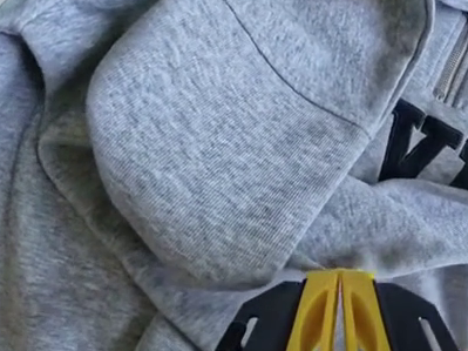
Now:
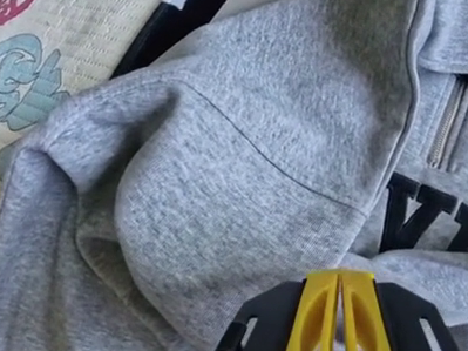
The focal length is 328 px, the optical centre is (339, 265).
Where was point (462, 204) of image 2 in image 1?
[467, 141]
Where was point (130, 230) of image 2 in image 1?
[105, 116]
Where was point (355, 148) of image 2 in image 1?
[361, 69]
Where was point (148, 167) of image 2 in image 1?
[135, 44]
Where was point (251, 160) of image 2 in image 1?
[251, 59]
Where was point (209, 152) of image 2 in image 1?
[207, 38]
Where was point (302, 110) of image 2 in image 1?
[307, 23]
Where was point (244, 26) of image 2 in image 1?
out of view
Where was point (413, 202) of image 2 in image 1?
[418, 132]
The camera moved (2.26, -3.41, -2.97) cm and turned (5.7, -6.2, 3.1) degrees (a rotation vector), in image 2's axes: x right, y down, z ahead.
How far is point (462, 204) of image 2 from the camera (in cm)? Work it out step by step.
Match in image 1: (467, 141)
Lens distortion: too large to triangulate
Depth ~ 30.2 cm
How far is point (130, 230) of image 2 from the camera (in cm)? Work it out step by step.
Match in image 1: (105, 116)
Lens distortion: too large to triangulate
Depth ~ 18.3 cm
